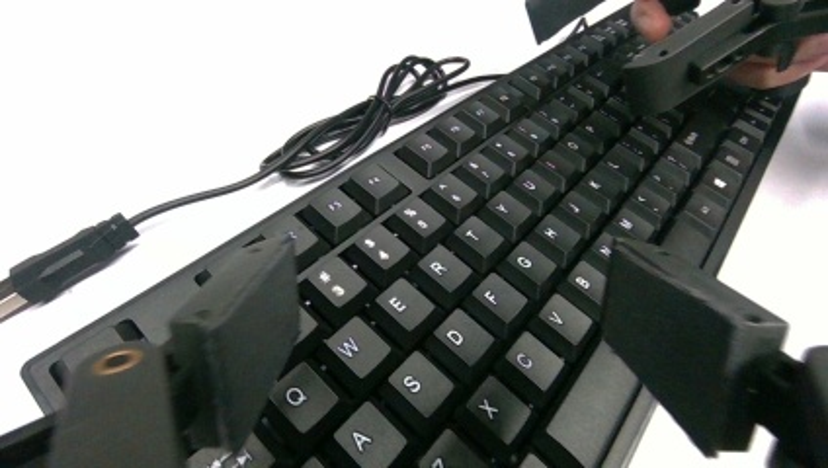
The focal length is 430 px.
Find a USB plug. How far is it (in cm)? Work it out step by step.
Location: (41, 277)
Opposite edges: (53, 247), (73, 283)
Apparent size = √((73 − 53)² + (283 − 247)²) = 41 px
Real size ≈ 1.3 cm
Distance from the camera = focal length × real size ÷ apparent size = 430 × 1.3 ÷ 41 = 13.6 cm
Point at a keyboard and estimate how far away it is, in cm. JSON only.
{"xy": [455, 371], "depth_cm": 12.0}
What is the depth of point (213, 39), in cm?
23.8
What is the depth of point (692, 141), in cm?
20.8
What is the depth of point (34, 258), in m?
0.132
